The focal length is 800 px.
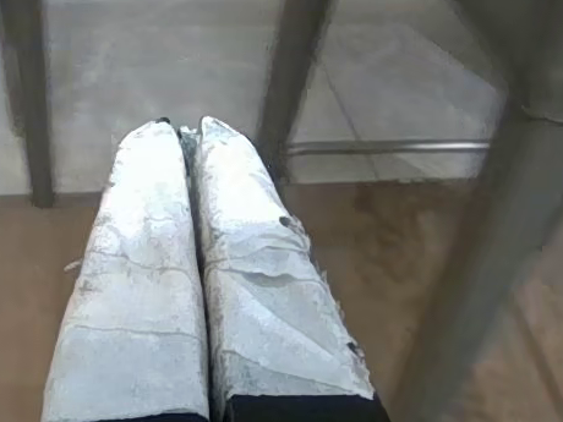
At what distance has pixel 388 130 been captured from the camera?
1.27m

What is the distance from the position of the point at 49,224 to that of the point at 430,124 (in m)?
0.62

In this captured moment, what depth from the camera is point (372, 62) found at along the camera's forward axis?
1407mm

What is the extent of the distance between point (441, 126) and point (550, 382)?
46.4cm

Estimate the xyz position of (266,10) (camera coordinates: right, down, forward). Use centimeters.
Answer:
(-3.4, -37.3, 149.1)

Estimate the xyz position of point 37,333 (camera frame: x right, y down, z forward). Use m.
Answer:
(-0.279, 0.141, 0.879)

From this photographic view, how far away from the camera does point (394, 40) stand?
4.803 feet

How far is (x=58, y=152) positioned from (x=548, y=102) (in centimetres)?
83.3

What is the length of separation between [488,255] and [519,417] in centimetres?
51.4

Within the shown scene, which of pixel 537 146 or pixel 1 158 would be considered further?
pixel 1 158

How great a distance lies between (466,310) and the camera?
502 mm

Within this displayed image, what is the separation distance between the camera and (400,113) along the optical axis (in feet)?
4.30

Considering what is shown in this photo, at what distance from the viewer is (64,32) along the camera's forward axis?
4.389 ft

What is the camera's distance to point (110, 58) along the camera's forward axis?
1297mm

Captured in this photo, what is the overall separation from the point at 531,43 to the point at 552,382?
659 millimetres

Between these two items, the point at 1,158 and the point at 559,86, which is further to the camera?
the point at 1,158

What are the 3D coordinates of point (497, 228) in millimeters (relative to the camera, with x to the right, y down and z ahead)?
(112, 9, 460)

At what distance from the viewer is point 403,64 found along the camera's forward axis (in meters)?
1.41

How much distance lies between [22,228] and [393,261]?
0.48 meters

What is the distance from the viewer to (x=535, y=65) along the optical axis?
0.40m
